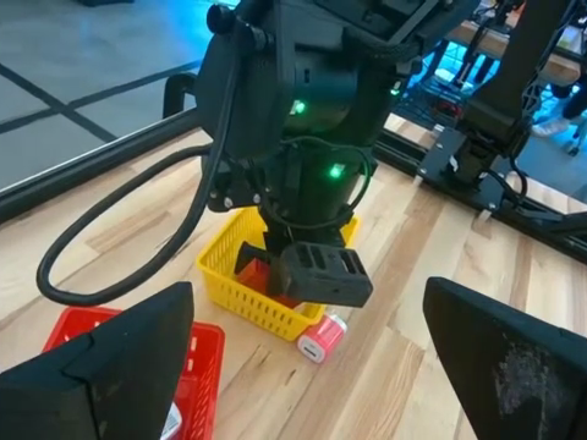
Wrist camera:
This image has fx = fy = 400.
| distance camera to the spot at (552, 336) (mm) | 72 |
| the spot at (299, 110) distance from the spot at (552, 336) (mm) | 150 |
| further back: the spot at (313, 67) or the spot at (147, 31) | spot at (147, 31) |
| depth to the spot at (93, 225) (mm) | 402 |
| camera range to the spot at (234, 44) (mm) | 188 |
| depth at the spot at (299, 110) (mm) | 195 |
